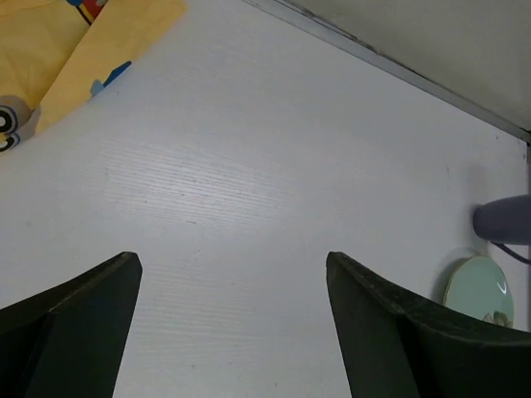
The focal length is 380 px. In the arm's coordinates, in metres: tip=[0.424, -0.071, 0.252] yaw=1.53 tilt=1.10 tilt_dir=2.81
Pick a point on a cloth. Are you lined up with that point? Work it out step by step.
Cloth: at (25, 51)
Where the gripper would land if lowered straight down: (116, 265)
Gap right in the picture ≈ -0.086 m
Gap up in the picture ≈ 0.183 m
Picture right, in the arm's axes = (cos(yaw), sin(yaw)) = (cos(1.53), sin(1.53)) = (0.041, 0.999)
Picture up, in the arm's axes = (-sin(yaw), cos(yaw)) = (-0.999, 0.041)
Move = gap right · picture right + gap up · picture up = -0.086 · (0.041, 0.999) + 0.183 · (-0.999, 0.041) = (-0.186, -0.078) m
New position = tip + move = (0.424, -0.071) + (-0.186, -0.078) = (0.238, -0.149) m
Distance to move = √((-0.186)² + (-0.078)²) = 0.202 m
Lined up (within 0.02 m)? 0.202 ≥ 0.02, so no
